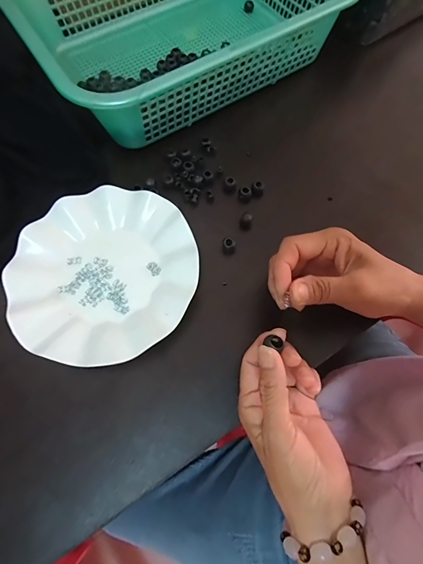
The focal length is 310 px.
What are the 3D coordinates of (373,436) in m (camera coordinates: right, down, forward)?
(0.159, 0.149, 0.309)

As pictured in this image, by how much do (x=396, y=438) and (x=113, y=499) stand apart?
24.7 centimetres

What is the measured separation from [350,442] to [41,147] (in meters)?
0.460

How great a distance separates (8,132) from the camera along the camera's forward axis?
12.50 inches

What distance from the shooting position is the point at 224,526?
1.415 ft

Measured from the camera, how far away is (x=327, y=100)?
426mm

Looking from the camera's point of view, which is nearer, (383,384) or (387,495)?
(387,495)

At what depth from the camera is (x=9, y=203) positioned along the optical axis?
1.035ft

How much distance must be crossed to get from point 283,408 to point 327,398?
7.81 inches

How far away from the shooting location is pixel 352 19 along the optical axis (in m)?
0.419

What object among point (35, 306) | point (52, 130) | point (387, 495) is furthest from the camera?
point (52, 130)

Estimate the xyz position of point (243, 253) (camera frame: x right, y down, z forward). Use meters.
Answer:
(0.037, -0.034, 0.352)

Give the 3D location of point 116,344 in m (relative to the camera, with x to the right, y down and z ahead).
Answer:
(-0.089, 0.057, 0.297)

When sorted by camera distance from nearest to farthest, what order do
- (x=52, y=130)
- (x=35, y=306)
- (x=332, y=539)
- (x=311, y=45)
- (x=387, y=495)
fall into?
(x=332, y=539) → (x=387, y=495) → (x=35, y=306) → (x=52, y=130) → (x=311, y=45)

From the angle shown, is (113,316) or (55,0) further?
(55,0)

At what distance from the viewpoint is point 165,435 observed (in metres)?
0.287

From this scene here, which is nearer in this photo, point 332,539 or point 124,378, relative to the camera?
point 332,539

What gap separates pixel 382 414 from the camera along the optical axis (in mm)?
324

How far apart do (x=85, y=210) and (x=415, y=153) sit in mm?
424

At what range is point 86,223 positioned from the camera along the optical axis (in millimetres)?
341

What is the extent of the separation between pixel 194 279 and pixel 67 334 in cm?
13.1

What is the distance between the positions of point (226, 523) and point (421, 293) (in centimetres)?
39.0

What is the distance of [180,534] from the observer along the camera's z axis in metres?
0.451
